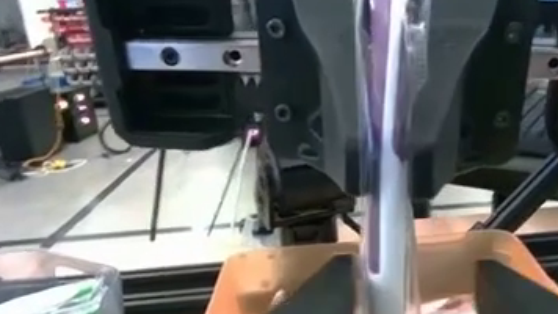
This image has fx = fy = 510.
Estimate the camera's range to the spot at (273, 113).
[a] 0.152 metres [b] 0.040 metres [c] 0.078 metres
a
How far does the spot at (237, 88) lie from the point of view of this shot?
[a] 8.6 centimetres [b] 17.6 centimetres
b
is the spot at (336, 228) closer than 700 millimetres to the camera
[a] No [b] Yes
b
